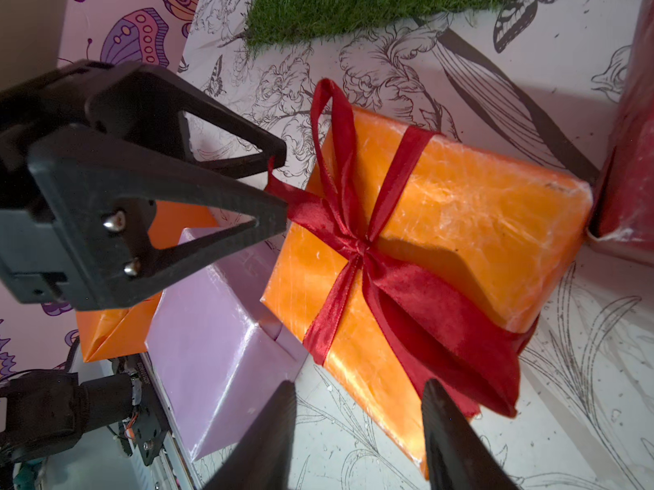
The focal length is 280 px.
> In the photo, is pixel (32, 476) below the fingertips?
yes
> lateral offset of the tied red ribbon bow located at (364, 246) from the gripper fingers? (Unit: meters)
0.003 m to the right
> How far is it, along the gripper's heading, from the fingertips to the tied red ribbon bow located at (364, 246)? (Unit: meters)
0.058 m
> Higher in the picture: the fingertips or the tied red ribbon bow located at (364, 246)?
the tied red ribbon bow located at (364, 246)
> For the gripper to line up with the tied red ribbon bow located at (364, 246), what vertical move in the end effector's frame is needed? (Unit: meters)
0.024 m up
